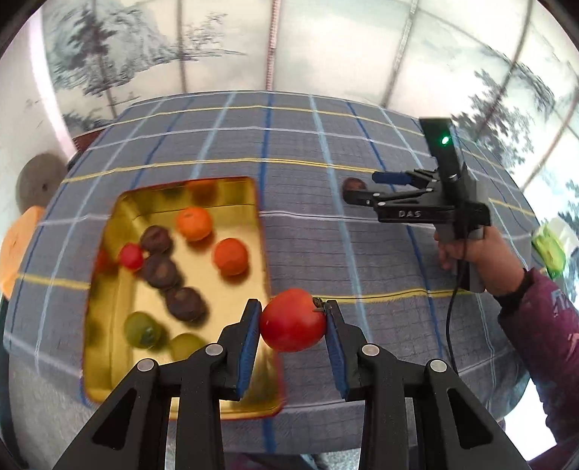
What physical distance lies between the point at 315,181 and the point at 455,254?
0.217 meters

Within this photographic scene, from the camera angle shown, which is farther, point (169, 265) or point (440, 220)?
point (169, 265)

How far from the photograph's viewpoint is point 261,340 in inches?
7.86

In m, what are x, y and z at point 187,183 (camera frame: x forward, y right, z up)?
(0.244, -0.117, 0.060)

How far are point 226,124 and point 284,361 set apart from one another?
424 millimetres

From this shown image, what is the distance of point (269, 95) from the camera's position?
20.69 inches

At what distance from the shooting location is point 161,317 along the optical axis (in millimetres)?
199

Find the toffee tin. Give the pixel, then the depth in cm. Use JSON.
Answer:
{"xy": [241, 361], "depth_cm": 7.3}

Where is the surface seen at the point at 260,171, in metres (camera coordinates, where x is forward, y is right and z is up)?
(0.335, -0.043, 0.094)

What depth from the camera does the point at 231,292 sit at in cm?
22.5

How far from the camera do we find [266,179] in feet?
1.069

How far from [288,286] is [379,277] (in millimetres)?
107

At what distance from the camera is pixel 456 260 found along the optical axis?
225 millimetres

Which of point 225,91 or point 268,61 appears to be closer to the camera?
point 225,91

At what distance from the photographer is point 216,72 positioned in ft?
2.670

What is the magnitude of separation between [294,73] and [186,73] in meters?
0.552

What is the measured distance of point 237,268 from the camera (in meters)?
0.221

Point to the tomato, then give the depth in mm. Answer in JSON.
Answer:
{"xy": [293, 320], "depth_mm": 97}

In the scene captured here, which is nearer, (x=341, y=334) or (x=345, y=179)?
(x=341, y=334)

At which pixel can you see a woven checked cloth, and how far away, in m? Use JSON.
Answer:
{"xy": [328, 254], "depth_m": 0.263}
